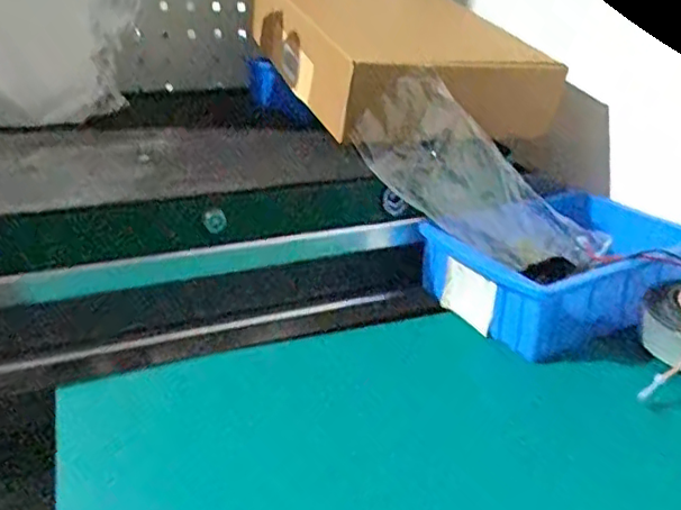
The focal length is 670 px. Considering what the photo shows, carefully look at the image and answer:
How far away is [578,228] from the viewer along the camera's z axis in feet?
2.315

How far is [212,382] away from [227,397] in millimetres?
18

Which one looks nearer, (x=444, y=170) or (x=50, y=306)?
(x=50, y=306)

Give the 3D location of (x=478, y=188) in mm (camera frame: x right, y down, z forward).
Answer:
(137, -67, 666)

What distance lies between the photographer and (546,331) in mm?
573

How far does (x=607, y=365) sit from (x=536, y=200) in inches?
7.93

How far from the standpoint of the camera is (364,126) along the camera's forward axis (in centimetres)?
63.4

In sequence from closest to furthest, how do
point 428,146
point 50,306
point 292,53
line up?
point 50,306 → point 428,146 → point 292,53

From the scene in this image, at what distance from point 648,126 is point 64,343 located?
90.8 cm

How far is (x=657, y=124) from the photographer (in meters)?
1.038

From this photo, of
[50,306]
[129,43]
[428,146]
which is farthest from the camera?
[129,43]

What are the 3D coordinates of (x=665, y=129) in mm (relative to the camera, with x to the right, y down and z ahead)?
(503, -194, 1031)

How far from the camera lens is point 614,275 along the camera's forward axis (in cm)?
58.0

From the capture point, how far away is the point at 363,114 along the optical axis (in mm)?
637

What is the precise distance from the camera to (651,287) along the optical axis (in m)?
0.596

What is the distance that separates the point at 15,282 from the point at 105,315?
0.237 feet

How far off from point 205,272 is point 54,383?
0.160m

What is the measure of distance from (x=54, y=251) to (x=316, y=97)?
1.084 ft

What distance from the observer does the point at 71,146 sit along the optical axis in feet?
2.361

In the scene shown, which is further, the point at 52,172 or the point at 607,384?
the point at 52,172

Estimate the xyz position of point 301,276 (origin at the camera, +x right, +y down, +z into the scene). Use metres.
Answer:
(-0.037, 0.021, 0.644)

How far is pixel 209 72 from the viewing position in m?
1.077

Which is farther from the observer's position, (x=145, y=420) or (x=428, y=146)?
(x=428, y=146)
